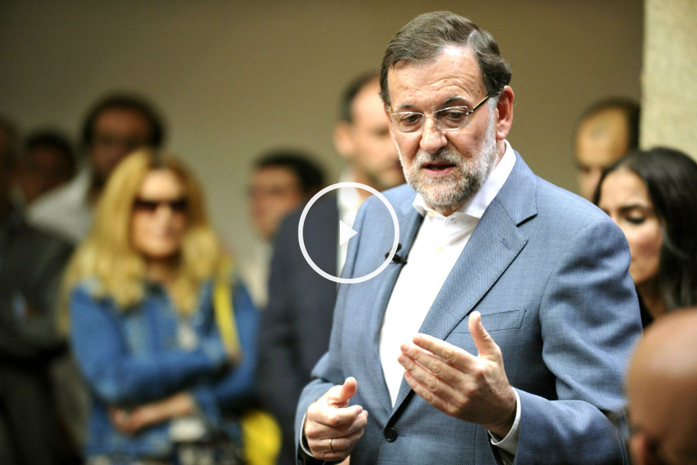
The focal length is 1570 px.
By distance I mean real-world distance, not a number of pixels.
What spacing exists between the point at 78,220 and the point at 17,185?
0.87 m

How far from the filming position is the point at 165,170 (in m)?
8.15

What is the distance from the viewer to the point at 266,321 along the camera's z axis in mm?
7109

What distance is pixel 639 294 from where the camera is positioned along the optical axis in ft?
17.9

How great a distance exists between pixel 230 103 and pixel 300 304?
226 inches

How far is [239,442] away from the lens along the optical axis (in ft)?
25.2

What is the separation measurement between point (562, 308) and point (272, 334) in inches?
133

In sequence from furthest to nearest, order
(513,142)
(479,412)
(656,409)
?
(513,142) > (479,412) > (656,409)

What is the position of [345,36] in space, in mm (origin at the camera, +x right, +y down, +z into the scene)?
(-23, -1402, 11258)

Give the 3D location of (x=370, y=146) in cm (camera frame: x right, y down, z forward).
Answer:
(10, -39, 710)

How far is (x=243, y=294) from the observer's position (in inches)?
322

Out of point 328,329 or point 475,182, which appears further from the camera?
point 328,329

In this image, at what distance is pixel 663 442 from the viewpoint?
2.58 meters

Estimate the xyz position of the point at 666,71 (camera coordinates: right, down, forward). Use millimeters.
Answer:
(1242, -627, 6148)

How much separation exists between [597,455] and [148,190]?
4610 millimetres

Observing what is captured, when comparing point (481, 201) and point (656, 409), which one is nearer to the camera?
point (656, 409)

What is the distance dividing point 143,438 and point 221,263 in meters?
1.20

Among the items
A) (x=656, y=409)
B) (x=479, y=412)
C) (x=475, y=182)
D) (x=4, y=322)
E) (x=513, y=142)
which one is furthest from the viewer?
(x=4, y=322)

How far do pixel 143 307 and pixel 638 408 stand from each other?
5.25 meters

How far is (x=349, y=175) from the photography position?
7953 mm

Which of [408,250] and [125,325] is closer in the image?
[408,250]

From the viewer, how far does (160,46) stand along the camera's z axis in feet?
40.1

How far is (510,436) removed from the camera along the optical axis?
12.1 ft
